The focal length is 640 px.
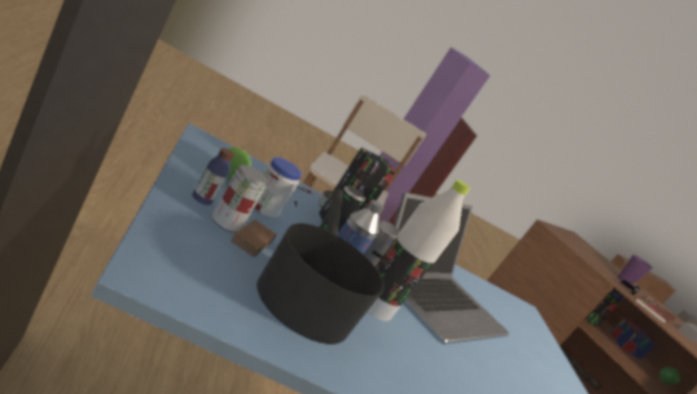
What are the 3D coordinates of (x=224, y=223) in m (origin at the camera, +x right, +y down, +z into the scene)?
(-0.242, 0.052, 1.222)

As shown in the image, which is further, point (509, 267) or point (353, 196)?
point (509, 267)

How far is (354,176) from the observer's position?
1500 mm

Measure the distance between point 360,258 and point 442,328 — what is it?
30.2 centimetres

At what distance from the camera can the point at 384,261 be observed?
1263mm

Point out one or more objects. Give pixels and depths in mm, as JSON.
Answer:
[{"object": "pot", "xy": [311, 293], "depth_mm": 1034}, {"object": "bottle", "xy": [213, 178], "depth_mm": 1251}, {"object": "jar", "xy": [277, 187], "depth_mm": 1359}]

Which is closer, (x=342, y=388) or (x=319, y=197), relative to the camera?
(x=342, y=388)

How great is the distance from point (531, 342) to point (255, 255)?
81.3cm

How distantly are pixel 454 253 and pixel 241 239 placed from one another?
26.48 inches

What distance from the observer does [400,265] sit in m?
1.237

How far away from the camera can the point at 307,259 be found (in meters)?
1.221

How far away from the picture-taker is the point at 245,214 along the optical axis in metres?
1.227

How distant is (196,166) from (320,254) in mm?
393

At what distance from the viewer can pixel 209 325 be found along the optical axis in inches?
36.97

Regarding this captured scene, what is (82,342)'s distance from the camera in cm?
198.0

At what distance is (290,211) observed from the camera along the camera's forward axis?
149.6 cm

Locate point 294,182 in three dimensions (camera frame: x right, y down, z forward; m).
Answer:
(-0.117, -0.031, 1.374)
